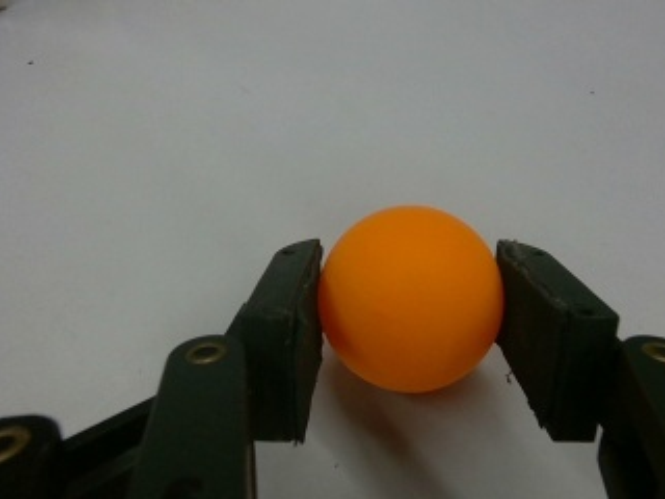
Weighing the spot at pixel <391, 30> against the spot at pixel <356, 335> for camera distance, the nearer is the spot at pixel <356, 335>.
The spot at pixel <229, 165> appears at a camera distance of 150 mm.
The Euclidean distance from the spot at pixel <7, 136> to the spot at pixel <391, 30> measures 145 mm.
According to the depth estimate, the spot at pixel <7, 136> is 157 mm from the camera.
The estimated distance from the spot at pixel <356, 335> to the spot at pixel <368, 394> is 44 mm.
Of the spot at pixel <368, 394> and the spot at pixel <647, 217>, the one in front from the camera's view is the spot at pixel <368, 394>.
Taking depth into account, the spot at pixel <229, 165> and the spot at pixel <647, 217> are 137 mm apart.
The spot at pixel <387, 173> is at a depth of 148 mm.
